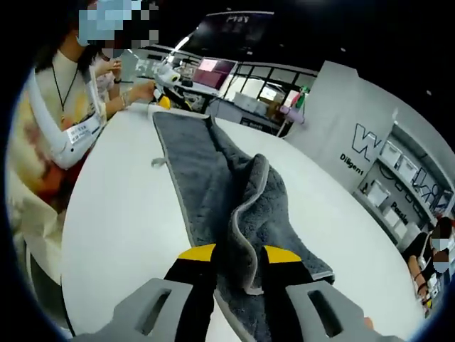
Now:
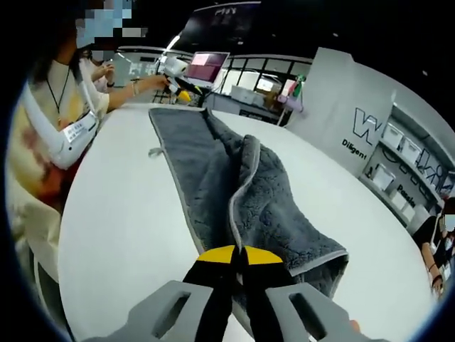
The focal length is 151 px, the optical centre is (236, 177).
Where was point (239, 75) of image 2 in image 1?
[243, 81]
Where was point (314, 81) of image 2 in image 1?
[318, 94]
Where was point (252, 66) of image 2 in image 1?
[258, 74]
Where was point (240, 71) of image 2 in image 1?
[245, 78]
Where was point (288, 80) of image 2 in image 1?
[292, 91]
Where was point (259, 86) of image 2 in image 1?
[262, 94]
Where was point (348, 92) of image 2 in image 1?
[350, 107]
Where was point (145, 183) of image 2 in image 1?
[148, 195]
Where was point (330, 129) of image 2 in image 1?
[329, 143]
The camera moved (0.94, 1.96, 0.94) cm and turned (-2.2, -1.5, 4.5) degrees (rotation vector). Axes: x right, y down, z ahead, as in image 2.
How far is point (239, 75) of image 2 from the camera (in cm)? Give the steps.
In image 1: (243, 81)
Lens distortion: too large to triangulate
Depth by eye: about 473.9 cm
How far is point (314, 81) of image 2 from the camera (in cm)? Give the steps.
In image 1: (318, 94)
Lens distortion: too large to triangulate
Depth by eye: about 212.0 cm
